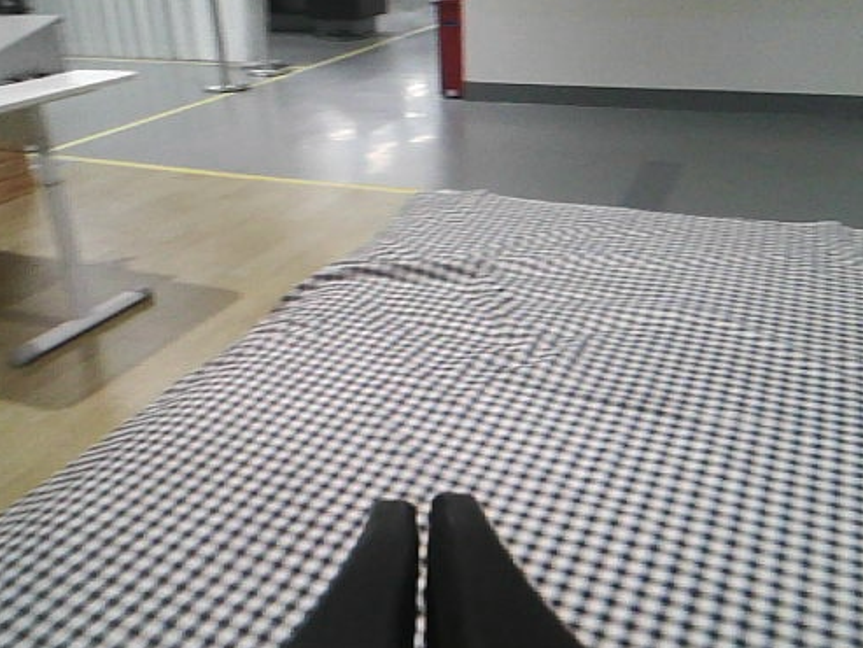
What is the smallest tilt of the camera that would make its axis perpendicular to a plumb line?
25 degrees
